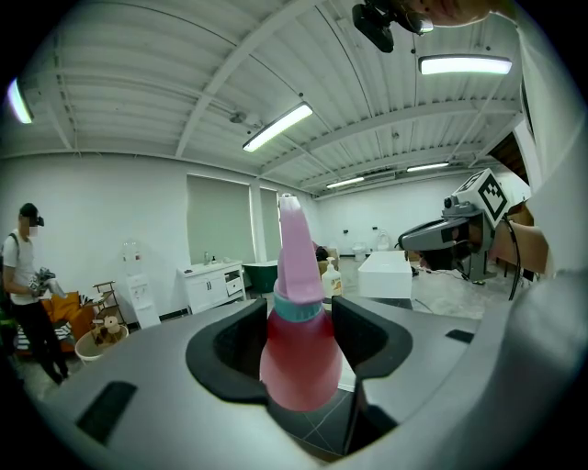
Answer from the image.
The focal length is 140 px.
Measure the spot at x=360, y=254 to the spot at x=192, y=137, straight line. Answer in m. Answer in JSON.
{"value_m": 5.28}

Measure the spot at x=403, y=174 to the spot at x=383, y=218, straight line. Answer in m. Answer in JSON.
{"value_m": 1.62}

Measure the spot at x=211, y=195 to the spot at x=223, y=280, straight line. Answer in m. Answer in JSON.
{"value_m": 1.65}

